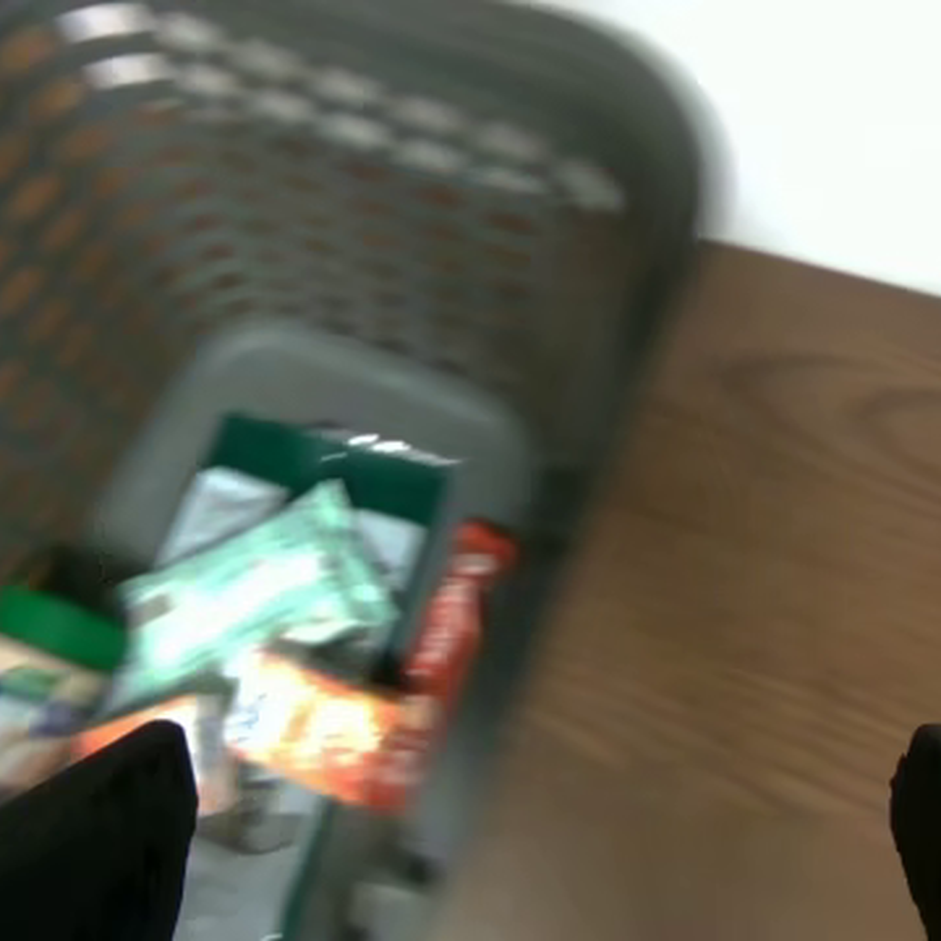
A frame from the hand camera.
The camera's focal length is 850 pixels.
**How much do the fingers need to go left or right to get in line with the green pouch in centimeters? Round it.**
left: 14

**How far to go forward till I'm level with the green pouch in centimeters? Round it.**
29

